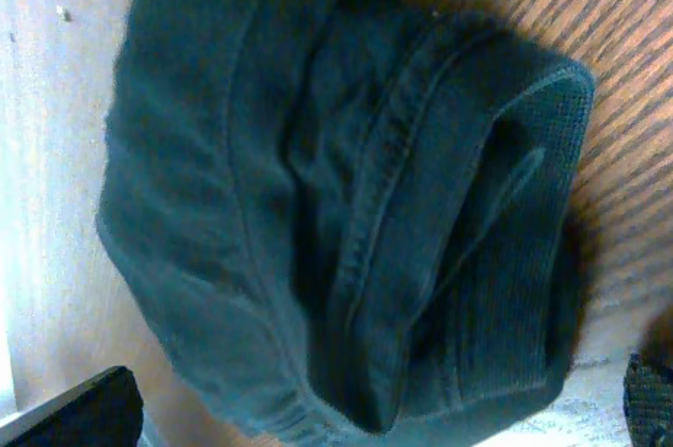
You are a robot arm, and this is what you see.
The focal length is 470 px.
To center the black garment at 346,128 on the gripper's axis, what sideways and vertical motion is required? Give it in centimetres. Just the number. Use signs: + is left and up. -> (0.3, 4.9)
Robot self-check: advance 4 cm in gripper direction; still short of the black garment? -> No.
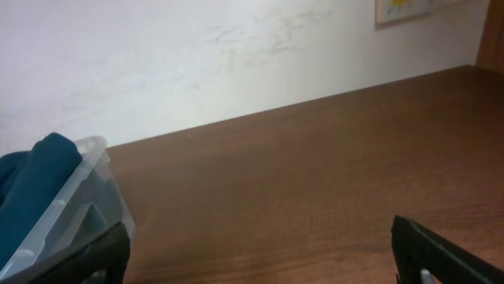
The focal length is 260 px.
Robot self-check: advance 20 cm in gripper direction; still short of the teal garment at 37,170? -> No.
